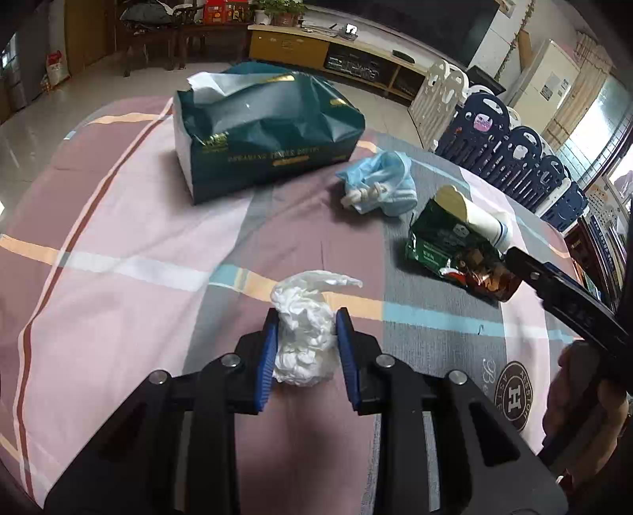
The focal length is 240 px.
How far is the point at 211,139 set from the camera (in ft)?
0.444

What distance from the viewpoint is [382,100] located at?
1.669 m

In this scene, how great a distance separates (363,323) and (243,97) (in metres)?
0.184

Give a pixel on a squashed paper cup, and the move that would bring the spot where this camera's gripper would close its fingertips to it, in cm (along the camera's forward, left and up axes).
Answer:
[482,222], offset (4.5, -15.8, 6.4)

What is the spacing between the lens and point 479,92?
32.94 inches

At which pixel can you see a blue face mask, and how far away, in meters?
[384, 182], 0.188 meters

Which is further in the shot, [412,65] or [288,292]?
[412,65]

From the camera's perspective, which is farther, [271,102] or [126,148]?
[126,148]

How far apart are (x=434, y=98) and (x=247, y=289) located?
1.797 meters

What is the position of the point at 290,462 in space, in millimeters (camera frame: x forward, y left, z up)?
(103, 9, -121)

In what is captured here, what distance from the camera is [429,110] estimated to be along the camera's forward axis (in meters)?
1.319

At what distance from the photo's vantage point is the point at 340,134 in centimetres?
19.2

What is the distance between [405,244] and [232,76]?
20.7 centimetres

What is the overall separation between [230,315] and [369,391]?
0.099 metres

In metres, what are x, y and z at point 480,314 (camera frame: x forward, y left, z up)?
(0.184, -0.166, -0.057)

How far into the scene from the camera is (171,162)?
19.5 cm

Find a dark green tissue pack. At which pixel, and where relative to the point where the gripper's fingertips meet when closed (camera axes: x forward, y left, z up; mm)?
(268,134), offset (28, 27, 121)

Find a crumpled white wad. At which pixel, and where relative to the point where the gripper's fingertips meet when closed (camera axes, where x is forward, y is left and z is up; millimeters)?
[304, 340], offset (-13, 1, -8)

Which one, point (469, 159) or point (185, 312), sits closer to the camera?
point (185, 312)

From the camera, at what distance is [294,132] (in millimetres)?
170

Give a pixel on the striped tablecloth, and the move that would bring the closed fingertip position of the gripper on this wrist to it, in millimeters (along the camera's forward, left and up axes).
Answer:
(118,246), offset (13, 141, 41)

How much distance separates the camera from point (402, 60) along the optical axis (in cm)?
146.7
